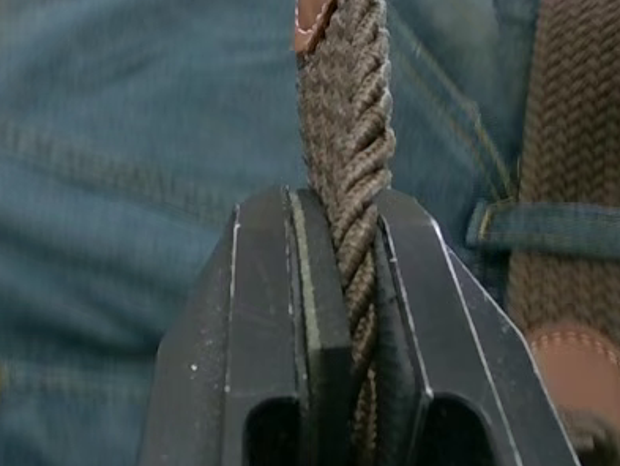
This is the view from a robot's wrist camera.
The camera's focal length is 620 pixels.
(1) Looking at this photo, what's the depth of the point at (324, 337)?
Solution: Approximately 6.1 centimetres.
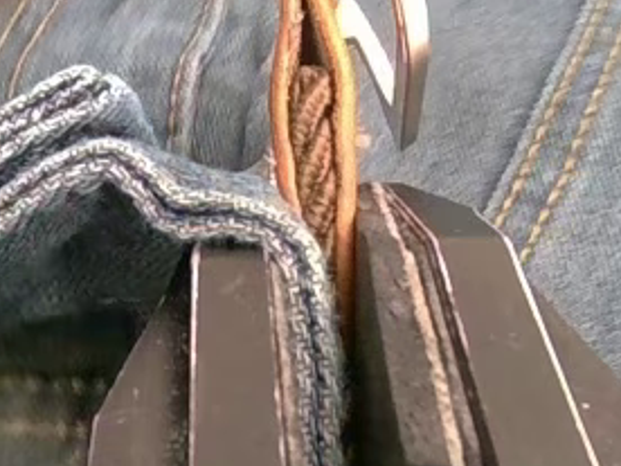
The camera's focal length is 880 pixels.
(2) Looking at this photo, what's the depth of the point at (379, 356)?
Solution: Approximately 6.7 centimetres.
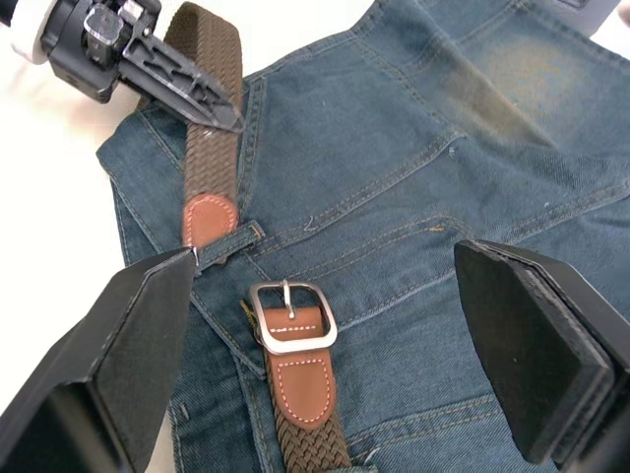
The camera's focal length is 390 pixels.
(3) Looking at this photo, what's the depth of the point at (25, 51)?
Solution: Approximately 19.8 centimetres.
